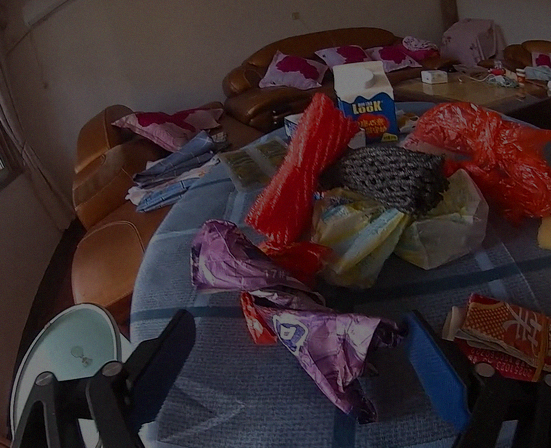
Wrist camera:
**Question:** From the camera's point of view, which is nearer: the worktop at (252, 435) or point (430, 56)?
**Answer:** the worktop at (252, 435)

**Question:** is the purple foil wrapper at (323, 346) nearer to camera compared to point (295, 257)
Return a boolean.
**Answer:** true

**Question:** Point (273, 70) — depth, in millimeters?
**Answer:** 2026 millimetres

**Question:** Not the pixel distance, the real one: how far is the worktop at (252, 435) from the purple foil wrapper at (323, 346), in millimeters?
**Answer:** 63 millimetres

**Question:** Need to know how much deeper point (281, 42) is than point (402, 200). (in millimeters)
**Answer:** 2065 millimetres

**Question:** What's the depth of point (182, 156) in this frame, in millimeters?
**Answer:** 1063 millimetres

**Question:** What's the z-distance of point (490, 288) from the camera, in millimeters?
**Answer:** 136 millimetres

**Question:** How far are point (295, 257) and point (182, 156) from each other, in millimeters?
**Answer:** 1021 millimetres

